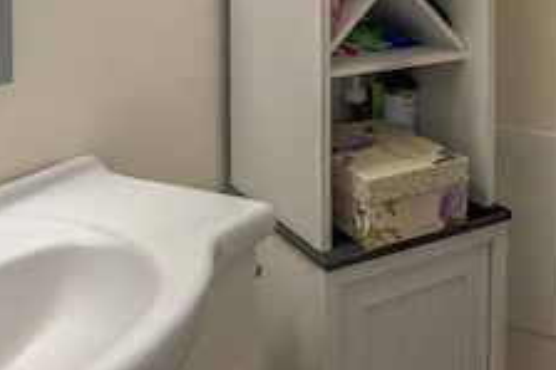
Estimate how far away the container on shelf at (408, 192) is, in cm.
165.3
